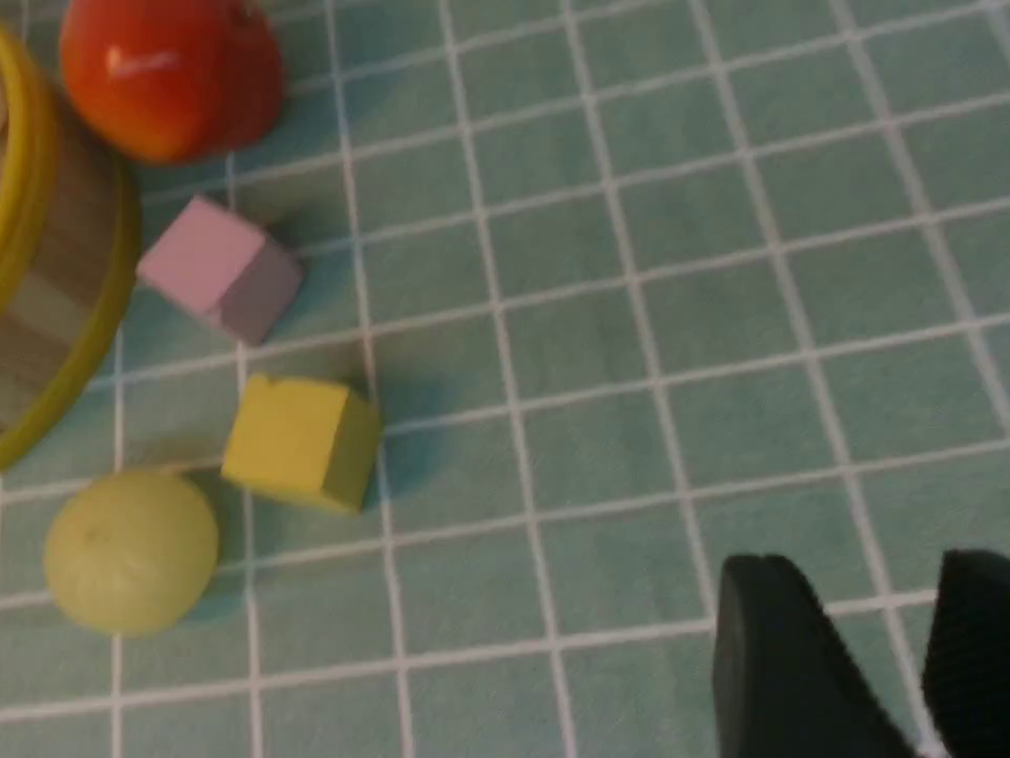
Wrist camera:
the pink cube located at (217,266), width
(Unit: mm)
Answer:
48
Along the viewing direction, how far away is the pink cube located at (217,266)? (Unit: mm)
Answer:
323
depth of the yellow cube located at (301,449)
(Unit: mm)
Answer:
289
